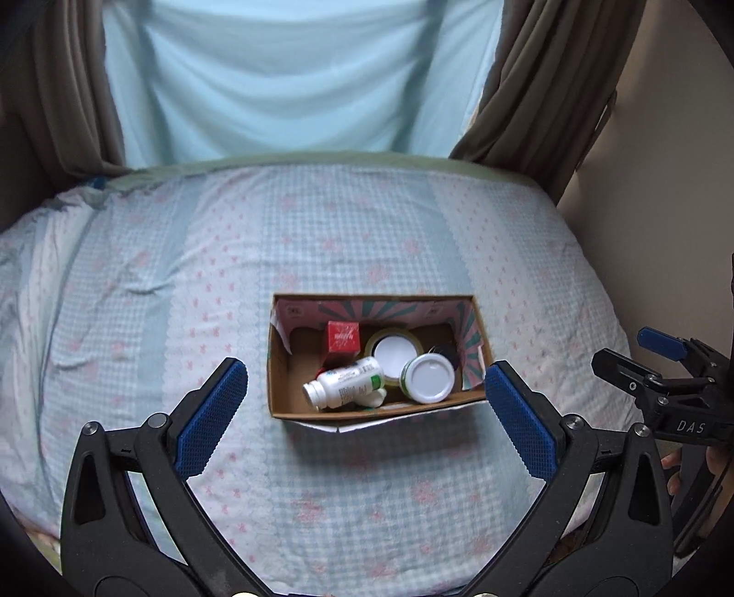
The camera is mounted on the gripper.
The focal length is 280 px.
- How far away does pixel 396,314 sit from the point where this was shot?
- Approximately 44.7 cm
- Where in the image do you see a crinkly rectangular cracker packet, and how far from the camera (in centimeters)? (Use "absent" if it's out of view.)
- absent
- Where in the image do you see an open cardboard box, and how far from the camera (in centimeters)? (Use "absent" if it's out of view.)
- 280,368, 37.4 cm
- At which pixel can you see the bed, and how far away, in centimeters? (Use "absent" if it's out of view.)
- 184,257, 49.5 cm
